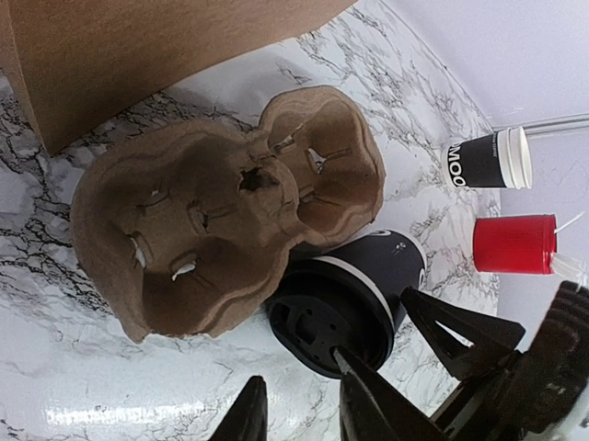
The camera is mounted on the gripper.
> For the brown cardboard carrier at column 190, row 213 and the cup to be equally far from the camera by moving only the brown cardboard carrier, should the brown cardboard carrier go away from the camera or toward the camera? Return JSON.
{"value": "away from the camera"}
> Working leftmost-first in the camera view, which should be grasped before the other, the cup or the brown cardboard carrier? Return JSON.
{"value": "the brown cardboard carrier"}
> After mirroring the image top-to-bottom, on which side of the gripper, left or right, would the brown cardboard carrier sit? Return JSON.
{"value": "left"}
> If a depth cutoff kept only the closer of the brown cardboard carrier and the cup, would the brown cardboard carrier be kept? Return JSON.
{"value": "yes"}
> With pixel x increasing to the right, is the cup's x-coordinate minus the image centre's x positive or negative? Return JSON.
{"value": "positive"}
